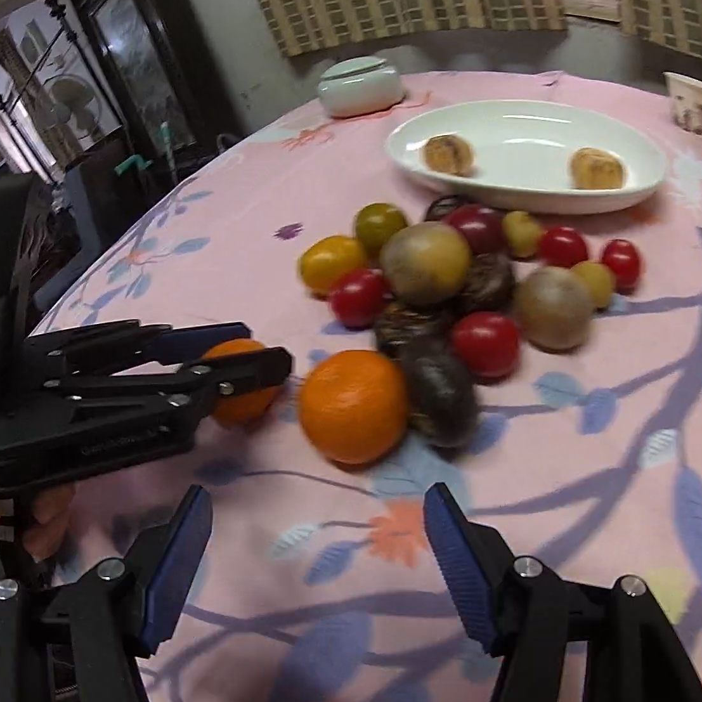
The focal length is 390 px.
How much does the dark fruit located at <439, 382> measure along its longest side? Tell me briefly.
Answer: 4.3 centimetres, roughly.
